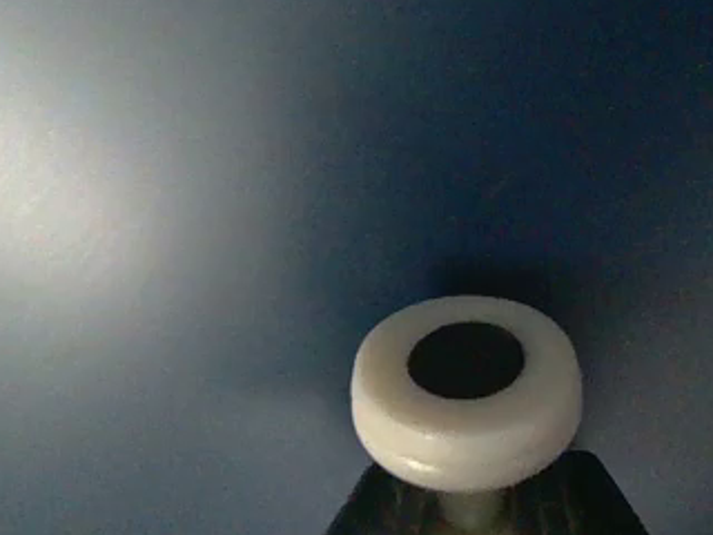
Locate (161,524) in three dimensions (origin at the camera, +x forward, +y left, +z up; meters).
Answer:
(0.111, 0.021, -0.028)

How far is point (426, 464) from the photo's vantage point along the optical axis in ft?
0.275

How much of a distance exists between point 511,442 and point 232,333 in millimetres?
32

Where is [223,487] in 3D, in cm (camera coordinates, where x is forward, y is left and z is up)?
(10.8, 1.4, -2.3)

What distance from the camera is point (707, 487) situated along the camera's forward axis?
0.340ft

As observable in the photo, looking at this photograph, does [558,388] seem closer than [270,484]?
Yes

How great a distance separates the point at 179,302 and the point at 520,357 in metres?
0.035

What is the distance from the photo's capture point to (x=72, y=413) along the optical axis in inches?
4.15

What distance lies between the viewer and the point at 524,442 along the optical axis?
0.270 ft

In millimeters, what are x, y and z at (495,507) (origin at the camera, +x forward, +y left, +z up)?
(90, -13, -22)

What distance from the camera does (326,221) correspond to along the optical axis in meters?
0.094

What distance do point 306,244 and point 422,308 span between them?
0.043ft

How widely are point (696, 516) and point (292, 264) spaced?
0.174 feet

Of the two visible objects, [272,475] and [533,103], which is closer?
[533,103]

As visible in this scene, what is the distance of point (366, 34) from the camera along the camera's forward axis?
0.085m

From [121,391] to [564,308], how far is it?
4.6 cm

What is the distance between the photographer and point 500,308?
0.090 meters

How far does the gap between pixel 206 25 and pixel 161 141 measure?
12mm

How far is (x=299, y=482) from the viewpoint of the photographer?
107 mm

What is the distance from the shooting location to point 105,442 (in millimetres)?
107
